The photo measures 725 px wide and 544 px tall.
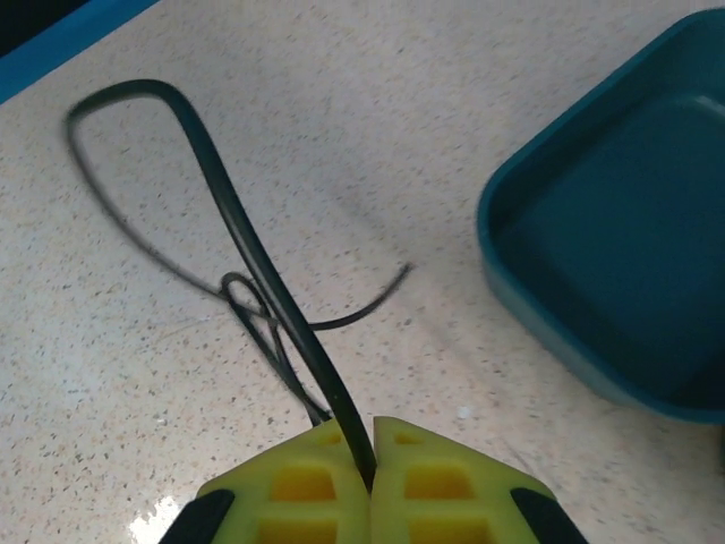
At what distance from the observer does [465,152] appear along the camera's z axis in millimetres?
327

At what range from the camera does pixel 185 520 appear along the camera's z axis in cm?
5.8

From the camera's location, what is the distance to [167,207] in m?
0.335

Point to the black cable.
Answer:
(240, 227)

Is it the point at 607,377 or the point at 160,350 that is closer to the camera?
the point at 607,377

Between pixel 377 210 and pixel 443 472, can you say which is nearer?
pixel 443 472

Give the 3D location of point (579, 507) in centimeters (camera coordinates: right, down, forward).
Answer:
(11.7, 12.5, 23.8)

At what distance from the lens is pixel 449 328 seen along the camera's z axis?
0.281 m

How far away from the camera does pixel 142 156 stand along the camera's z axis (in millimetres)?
355

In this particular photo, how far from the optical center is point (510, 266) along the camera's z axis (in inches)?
11.28

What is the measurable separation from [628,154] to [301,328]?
321mm

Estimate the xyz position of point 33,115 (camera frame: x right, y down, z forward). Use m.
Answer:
(-0.289, -0.141, 0.383)

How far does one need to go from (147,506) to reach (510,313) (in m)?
0.249

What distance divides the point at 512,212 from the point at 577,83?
5.35 inches

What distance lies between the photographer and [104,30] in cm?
42.9

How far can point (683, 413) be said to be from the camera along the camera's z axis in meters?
0.191

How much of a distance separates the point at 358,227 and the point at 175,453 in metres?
0.187

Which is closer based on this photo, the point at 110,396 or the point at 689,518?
the point at 689,518
